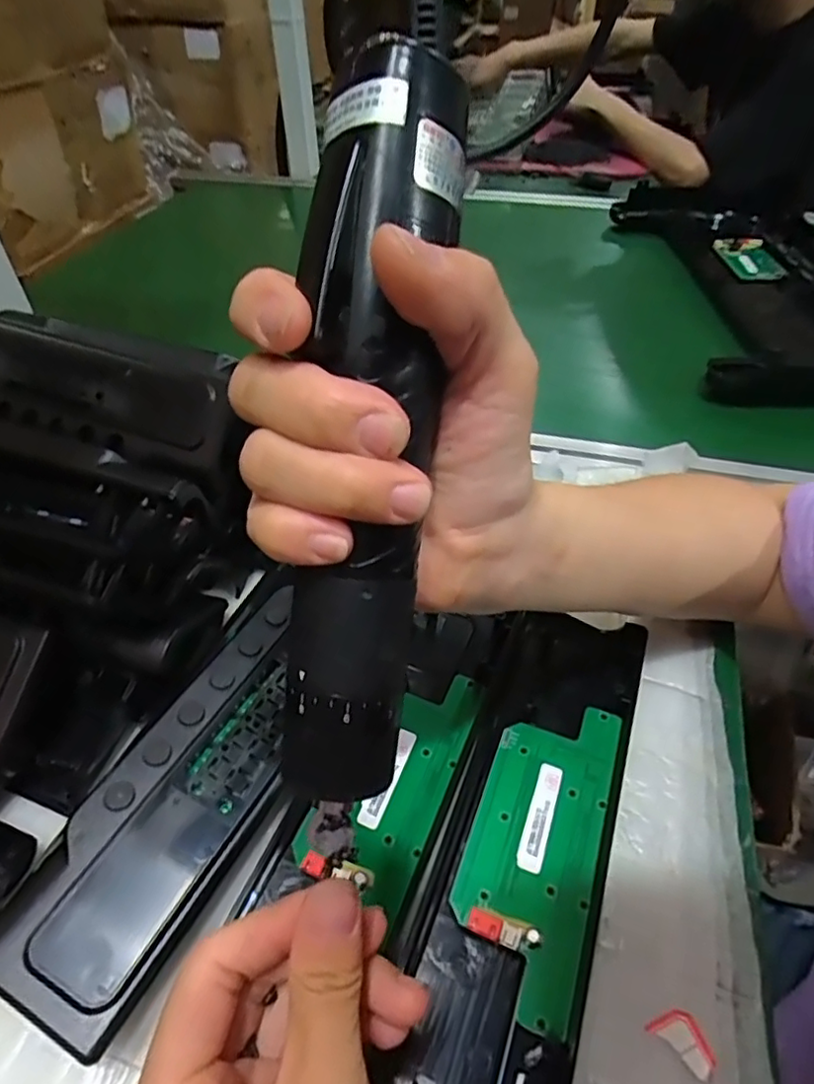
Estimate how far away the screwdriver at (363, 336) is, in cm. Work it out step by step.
Edges: (397, 38), (329, 802)
Real size across the line of sight: about 20.5 cm
Apparent size = sqrt((397 - 329)^2 + (802 - 38)^2) = 767 px
Focal length: about 610 px
Depth = focal length * real size / apparent size = 610 * 20.5 / 767 = 16.3 cm
